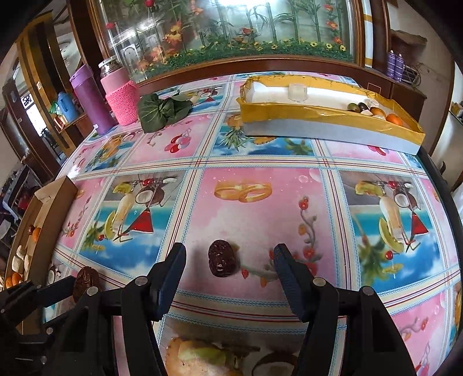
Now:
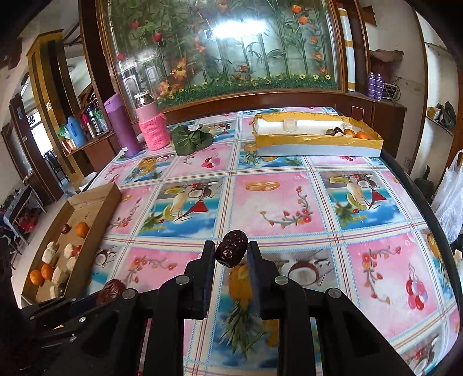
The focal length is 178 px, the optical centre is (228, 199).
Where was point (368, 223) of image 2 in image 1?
[402, 279]
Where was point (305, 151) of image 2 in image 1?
[318, 133]
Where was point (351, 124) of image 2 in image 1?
[378, 101]
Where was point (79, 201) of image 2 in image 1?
[44, 195]
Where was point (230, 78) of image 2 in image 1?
[231, 42]
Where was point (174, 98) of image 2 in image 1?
[168, 64]
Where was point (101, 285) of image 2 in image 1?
[52, 309]
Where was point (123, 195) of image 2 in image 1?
[79, 189]
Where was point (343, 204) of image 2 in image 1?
[373, 239]
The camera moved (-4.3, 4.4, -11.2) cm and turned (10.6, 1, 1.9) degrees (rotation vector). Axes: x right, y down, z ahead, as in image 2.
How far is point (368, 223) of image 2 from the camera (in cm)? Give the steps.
In image 1: (402, 279)
Lens distortion: too large to triangulate
Depth by eye: about 18.3 cm
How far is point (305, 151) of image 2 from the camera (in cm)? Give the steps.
In image 1: (318, 133)
Lens distortion: too large to triangulate
Depth by eye: about 31.4 cm
